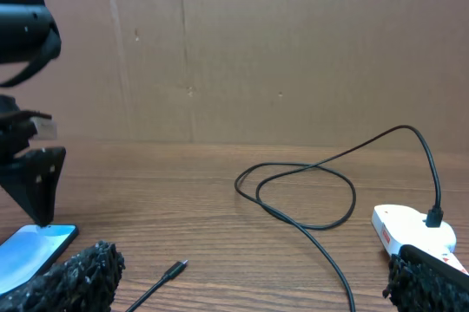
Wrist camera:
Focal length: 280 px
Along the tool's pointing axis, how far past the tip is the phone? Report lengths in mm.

~169 mm

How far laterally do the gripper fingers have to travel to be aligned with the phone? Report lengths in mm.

left by 272 mm

